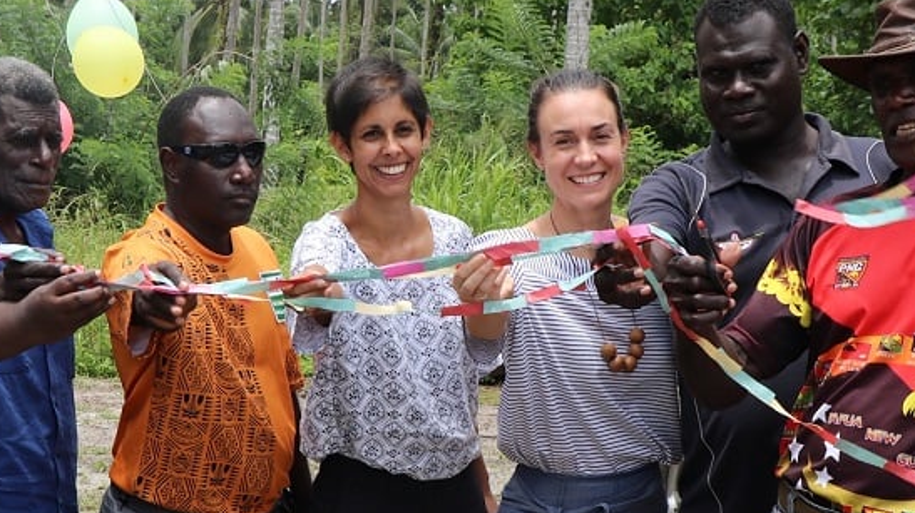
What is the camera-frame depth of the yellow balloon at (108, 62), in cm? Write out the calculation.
Opposite edges: (71, 62), (145, 62)
Actual size across the line of sight ≈ 19.8 cm
Apparent size = 145 - 71 = 74 px
Focal length ≈ 1660 px
Distance = focal length * actual size / apparent size = 1660 * 19.8 / 74 = 444.2 cm
